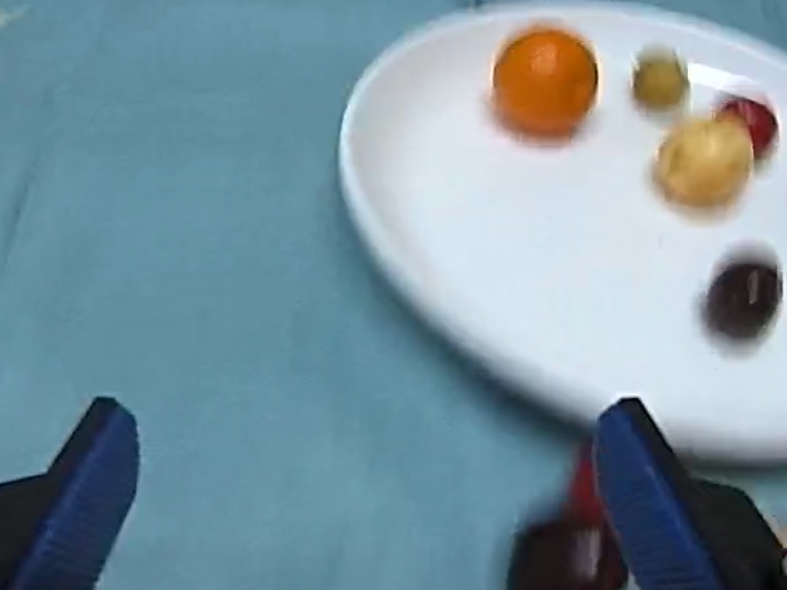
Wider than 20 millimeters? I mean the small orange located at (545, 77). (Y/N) Y
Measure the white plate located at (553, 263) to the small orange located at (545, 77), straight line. 80 millimeters
